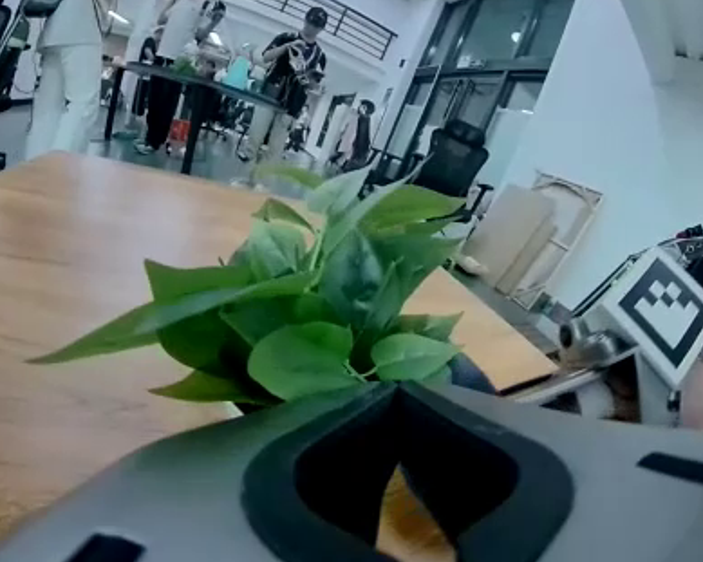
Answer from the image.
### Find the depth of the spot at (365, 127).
Looks like 2.694 m.

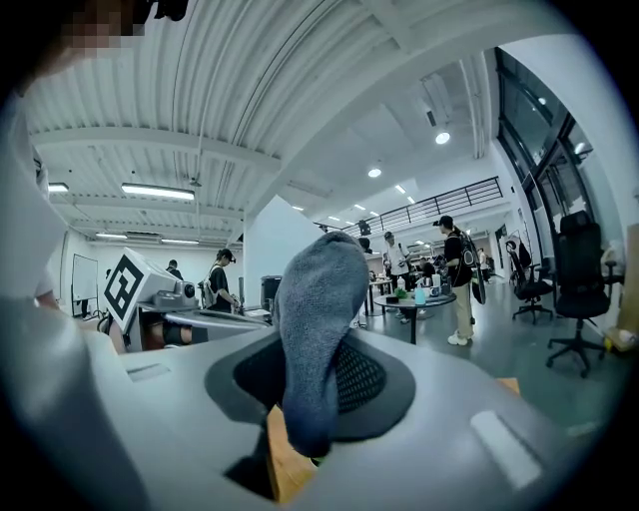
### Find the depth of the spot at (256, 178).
Looks like 2.217 m.

